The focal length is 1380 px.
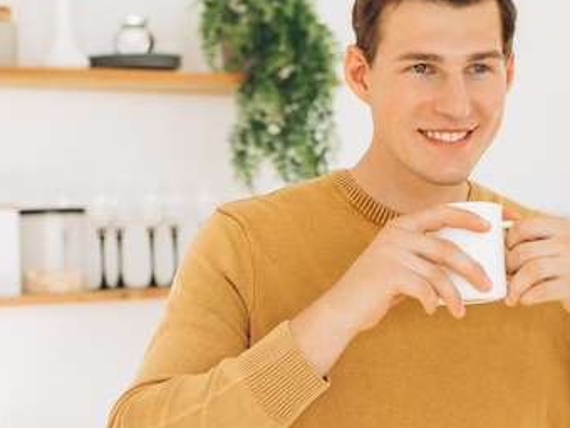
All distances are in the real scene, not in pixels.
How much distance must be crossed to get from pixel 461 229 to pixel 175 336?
0.34m

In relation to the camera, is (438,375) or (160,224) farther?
(160,224)

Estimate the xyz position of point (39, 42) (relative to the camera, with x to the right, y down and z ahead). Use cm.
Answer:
(-55, -38, 309)

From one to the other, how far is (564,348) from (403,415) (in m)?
0.22

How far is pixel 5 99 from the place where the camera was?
10.0 ft

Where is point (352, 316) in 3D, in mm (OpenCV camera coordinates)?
(68, 102, 1386)

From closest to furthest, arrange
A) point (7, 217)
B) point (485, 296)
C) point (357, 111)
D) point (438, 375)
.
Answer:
1. point (485, 296)
2. point (438, 375)
3. point (7, 217)
4. point (357, 111)

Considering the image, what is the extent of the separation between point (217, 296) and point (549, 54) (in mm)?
2546

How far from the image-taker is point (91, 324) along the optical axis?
3.18 m

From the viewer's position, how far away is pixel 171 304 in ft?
5.05

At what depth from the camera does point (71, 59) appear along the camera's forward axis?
9.79 feet

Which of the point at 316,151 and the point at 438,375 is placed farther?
the point at 316,151

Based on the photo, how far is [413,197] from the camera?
1677 millimetres

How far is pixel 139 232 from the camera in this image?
322 cm

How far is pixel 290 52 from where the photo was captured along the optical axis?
123 inches

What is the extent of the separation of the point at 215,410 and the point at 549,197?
104 inches

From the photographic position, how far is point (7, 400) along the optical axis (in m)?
3.06

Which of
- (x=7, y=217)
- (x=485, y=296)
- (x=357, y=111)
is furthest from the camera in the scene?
(x=357, y=111)

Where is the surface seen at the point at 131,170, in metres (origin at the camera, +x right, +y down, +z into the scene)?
(-0.35, -0.10, 3.20)

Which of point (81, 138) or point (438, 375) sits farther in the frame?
point (81, 138)

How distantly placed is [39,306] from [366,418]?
167 cm

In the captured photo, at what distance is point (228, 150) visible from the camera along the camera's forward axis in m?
3.30

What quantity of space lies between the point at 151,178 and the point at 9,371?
0.55 meters
